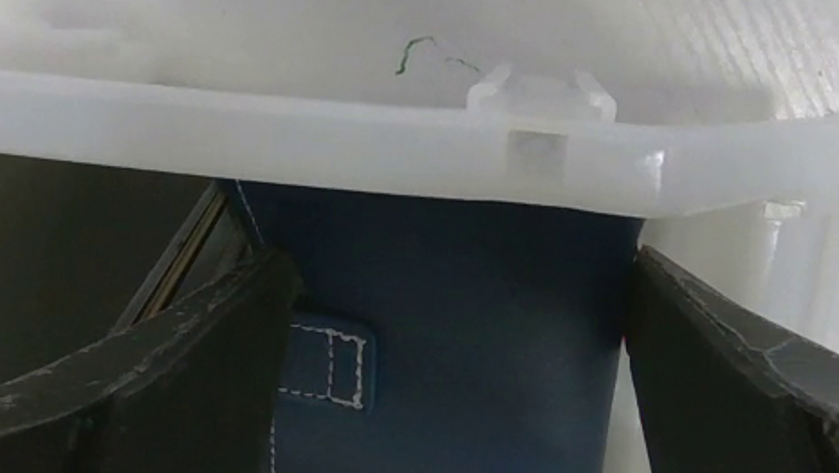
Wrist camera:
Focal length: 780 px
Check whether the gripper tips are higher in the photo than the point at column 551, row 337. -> yes
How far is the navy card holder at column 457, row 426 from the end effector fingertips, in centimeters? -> 3.1 centimeters
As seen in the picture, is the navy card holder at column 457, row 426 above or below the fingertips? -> below
